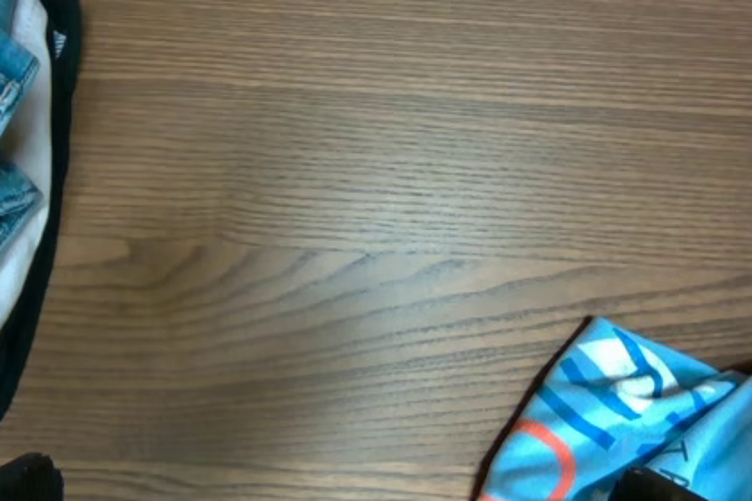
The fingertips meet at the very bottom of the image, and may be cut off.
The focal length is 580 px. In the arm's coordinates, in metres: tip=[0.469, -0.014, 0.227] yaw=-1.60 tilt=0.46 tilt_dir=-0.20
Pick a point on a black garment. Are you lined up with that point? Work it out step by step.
Black garment: at (61, 2)
Where the gripper would land: (301, 342)
Gap right in the picture ≈ -0.127 m
Gap up in the picture ≈ 0.176 m
Picture right, in the arm's axes = (cos(yaw), sin(yaw)) = (cos(-1.60), sin(-1.60)) = (-0.029, -1.000)
Picture up, in the arm's axes = (-sin(yaw), cos(yaw)) = (1.000, -0.029)
Move = gap right · picture right + gap up · picture up = -0.127 · (-0.029, -1.000) + 0.176 · (1.000, -0.029) = (0.180, 0.122) m
Goal = tip + move = (0.469, -0.014) + (0.180, 0.122) = (0.649, 0.108) m
Length of the move = √(0.180² + 0.122²) = 0.217 m
Lined up (within 0.02 m)? 0.217 ≥ 0.02, so no
